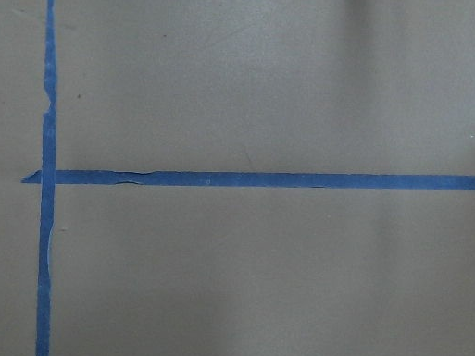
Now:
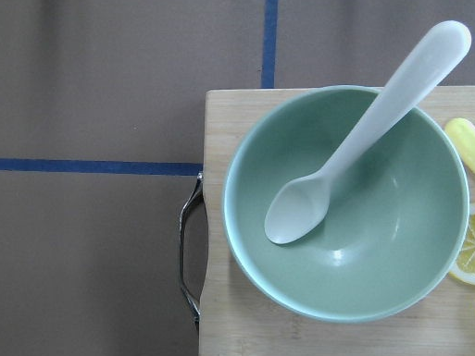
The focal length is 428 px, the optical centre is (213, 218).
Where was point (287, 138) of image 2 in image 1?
out of view
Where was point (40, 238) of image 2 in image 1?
[360, 267]
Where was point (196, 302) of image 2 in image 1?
out of view
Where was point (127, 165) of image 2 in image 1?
[464, 180]
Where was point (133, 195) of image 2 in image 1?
[472, 215]
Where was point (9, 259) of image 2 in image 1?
[322, 293]
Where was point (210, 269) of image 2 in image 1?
out of view
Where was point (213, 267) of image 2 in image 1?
out of view
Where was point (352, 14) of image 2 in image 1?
out of view
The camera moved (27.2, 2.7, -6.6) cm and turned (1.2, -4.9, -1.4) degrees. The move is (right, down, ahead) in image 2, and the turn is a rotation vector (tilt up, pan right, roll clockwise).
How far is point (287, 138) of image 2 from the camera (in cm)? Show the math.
Same point in image 1: out of view, so can't triangulate
Estimated depth ~ 27.8 cm
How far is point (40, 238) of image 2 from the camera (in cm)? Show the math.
Same point in image 1: (360, 267)
Lens distortion: small
With the camera's turn undone = (360, 267) rotated by (-1.2, 4.9, 1.4) degrees = (401, 282)
Shift in x = 401 - 40 = 361 px
Pixels from centre = 401 - 213 = 188 px
Depth = (focal length * move right - pixels from centre * move ahead) / shift = (428 * 27.2 - 188 * (-6.6)) / 361 = (11641.6 - (-1240.8)) / 361 = 12882.4 / 361 = 35.7 cm
